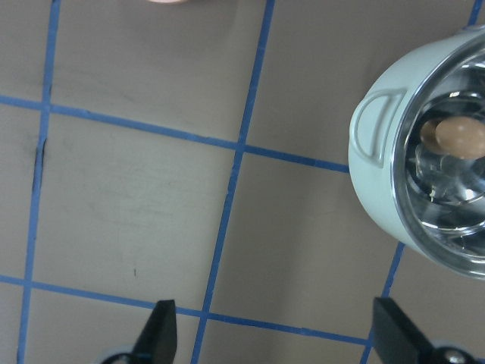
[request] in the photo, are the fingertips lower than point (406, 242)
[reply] yes
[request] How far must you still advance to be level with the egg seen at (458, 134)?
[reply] roughly 22.0 cm
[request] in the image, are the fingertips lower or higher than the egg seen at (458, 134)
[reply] lower
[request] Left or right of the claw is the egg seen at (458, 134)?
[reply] right
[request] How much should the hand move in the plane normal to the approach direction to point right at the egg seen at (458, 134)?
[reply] right: 21.5 cm, up: 8.6 cm
